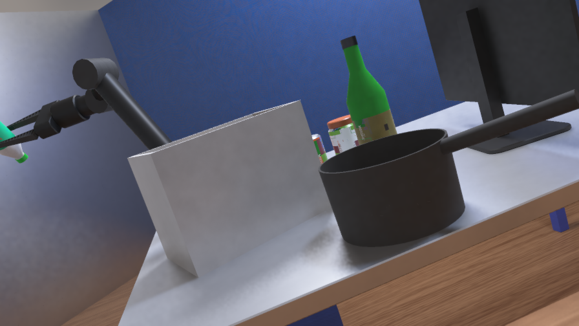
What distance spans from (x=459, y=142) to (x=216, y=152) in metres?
0.390

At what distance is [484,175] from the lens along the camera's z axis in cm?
75.9

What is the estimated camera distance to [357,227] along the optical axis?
0.628 meters

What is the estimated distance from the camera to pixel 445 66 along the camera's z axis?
1.164 meters

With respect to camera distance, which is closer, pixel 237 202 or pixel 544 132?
pixel 237 202

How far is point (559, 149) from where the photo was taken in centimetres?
76.4

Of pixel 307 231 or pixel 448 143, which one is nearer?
pixel 448 143

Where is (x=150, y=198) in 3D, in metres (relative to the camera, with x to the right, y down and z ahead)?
(-0.260, 0.067, 0.824)

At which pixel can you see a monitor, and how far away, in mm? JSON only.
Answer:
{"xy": [505, 57], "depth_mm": 846}

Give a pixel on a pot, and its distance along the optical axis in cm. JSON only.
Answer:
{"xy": [415, 179], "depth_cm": 58.3}

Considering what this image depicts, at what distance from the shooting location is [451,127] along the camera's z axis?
1.237 metres

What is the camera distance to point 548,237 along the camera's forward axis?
2352 millimetres

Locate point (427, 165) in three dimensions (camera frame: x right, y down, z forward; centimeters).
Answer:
(18.4, 0.4, 58.7)

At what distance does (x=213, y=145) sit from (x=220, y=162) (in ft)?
0.105

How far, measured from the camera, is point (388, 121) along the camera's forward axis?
0.827 metres

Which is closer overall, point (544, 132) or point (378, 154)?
point (378, 154)

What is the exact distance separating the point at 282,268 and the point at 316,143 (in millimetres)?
441

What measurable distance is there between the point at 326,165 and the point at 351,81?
0.652ft

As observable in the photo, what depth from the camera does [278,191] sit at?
0.812 m
